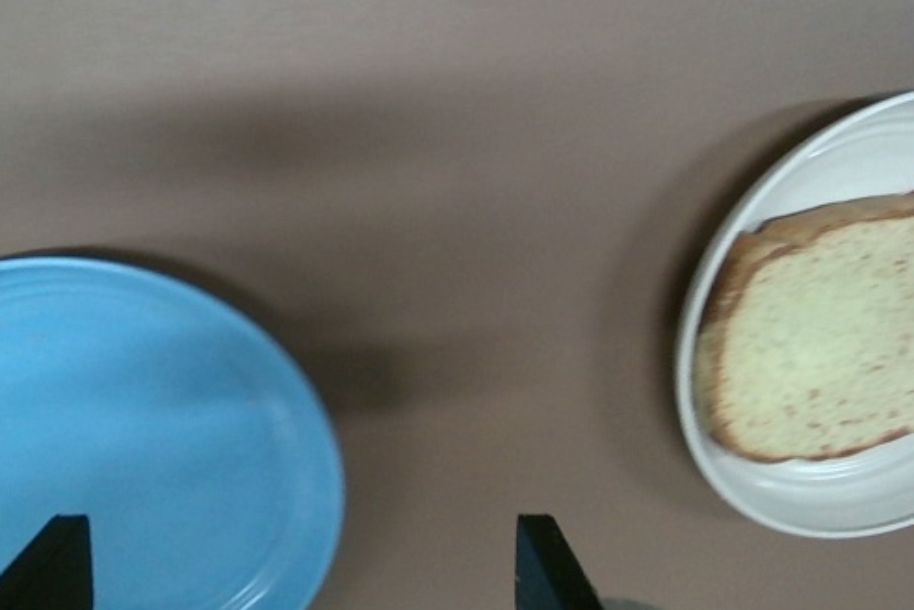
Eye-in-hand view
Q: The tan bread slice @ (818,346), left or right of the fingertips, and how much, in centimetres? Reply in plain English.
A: Best guess: 20.3 centimeters right.
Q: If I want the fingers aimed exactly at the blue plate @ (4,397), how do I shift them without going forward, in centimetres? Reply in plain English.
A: It needs 11.9 centimeters left and 0.1 centimeters up.
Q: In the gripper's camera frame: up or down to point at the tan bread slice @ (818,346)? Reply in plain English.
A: Up, toward the tan bread slice @ (818,346).
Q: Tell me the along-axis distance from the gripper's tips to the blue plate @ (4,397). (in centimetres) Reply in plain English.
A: Still 10.3 centimeters.
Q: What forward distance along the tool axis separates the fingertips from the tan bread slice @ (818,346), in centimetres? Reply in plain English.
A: That'd be 13.3 centimeters.
